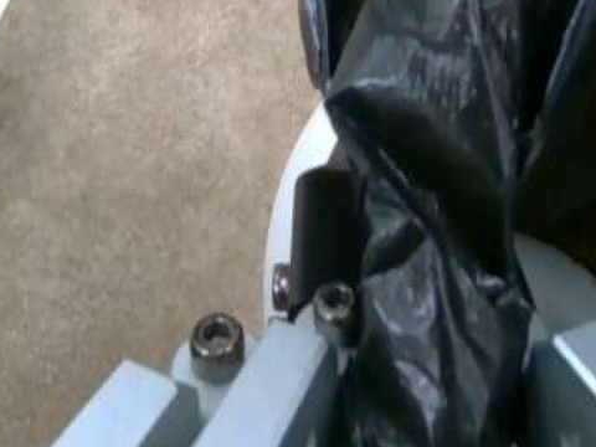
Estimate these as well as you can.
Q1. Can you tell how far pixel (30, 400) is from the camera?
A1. The distance between the camera and pixel (30, 400) comes out to 16.0 inches.

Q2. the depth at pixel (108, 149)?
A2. The range from the camera to pixel (108, 149) is 19.2 inches.

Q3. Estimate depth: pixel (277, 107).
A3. The range from the camera to pixel (277, 107) is 20.5 inches.

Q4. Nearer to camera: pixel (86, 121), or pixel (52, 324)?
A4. Pixel (86, 121) and pixel (52, 324) differ in depth, and the closer of them is pixel (52, 324).

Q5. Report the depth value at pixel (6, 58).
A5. Along the camera's viewing axis, pixel (6, 58) is 20.2 inches out.

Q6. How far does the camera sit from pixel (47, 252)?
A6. The distance from the camera to pixel (47, 252) is 17.7 inches.

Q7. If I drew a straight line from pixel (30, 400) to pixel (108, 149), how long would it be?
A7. distance from pixel (30, 400) to pixel (108, 149) is roughly 6.1 inches

